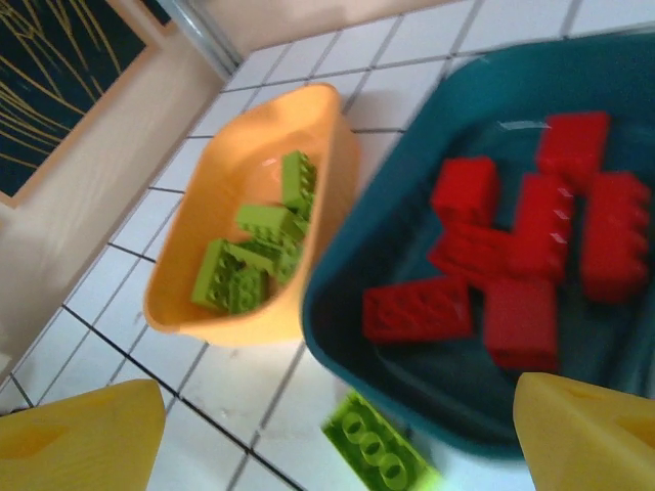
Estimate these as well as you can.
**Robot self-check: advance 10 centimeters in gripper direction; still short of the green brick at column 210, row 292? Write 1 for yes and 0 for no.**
1

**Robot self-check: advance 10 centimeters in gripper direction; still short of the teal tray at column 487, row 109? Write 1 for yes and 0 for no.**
1

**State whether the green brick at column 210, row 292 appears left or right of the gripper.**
Left.

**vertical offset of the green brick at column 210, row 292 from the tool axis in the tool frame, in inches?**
4.4 inches down.

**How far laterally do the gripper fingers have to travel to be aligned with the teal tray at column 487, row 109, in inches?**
4.6 inches to the right.

